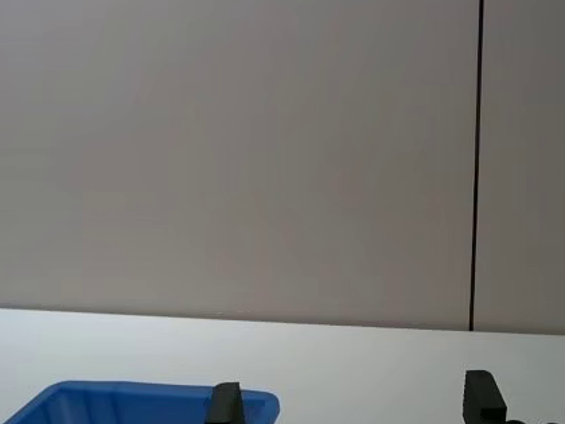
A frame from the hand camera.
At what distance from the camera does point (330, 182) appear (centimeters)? The camera is 57.6 centimeters from point (330, 182).
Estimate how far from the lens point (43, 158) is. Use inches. Somewhere near 26.3 inches.
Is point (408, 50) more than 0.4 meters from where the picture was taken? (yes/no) Yes
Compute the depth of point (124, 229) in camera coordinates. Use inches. It's roughly 26.2 inches from the lens.
